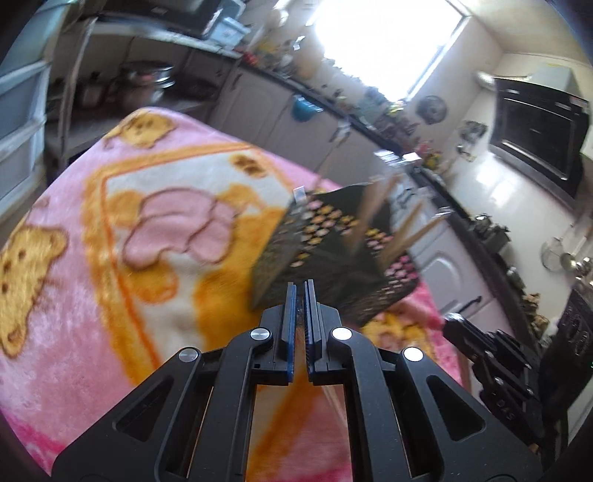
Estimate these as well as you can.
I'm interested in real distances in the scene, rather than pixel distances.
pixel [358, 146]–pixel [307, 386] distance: 1.500 meters
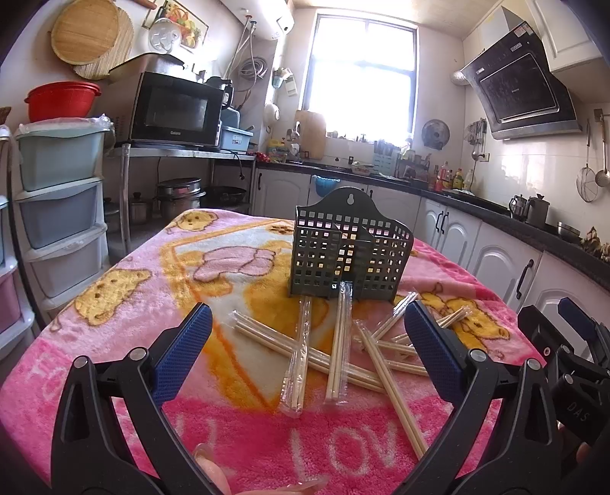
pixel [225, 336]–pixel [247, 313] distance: 0.052 meters
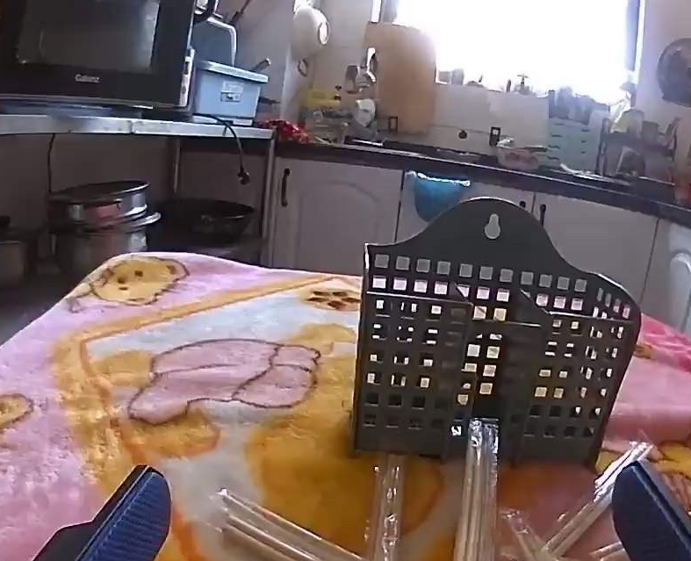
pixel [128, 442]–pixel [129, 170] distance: 1.445 meters
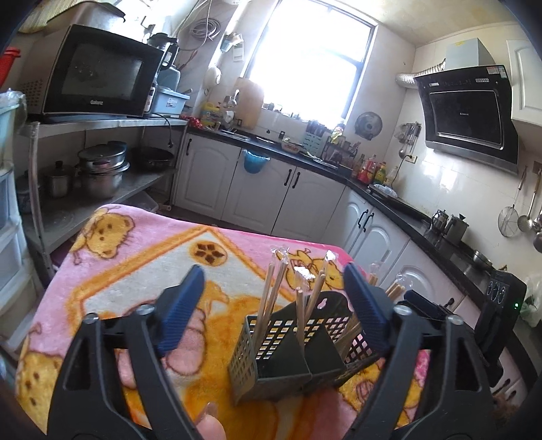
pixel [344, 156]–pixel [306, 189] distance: 0.673 meters
